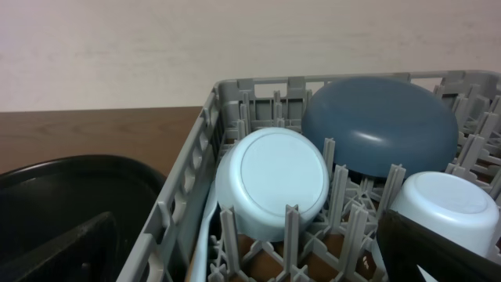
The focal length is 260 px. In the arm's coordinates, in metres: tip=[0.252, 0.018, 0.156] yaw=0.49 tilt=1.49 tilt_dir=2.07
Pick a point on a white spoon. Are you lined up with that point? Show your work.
White spoon: pixel (205, 234)
Where the gripper would land, going straight down: below the picture
Offset right in the picture ≈ -0.056 m
Offset up in the picture ≈ 0.117 m
Picture right, in the arm's axes = (cos(yaw), sin(yaw)) = (cos(0.49), sin(0.49)) = (0.882, 0.471)
Picture up, in the arm's axes = (-sin(yaw), cos(yaw)) = (-0.471, 0.882)
Move = offset right × picture right + offset up × picture up = -0.056 × (0.882, 0.471) + 0.117 × (-0.471, 0.882) = (-0.104, 0.077) m
New position = tip + move = (0.252, 0.018) + (-0.104, 0.077) = (0.148, 0.095) m
Length of the move = √((-0.104)² + 0.077²) = 0.129 m
Lined up (within 0.02 m)? 0.129 ≥ 0.02, so no
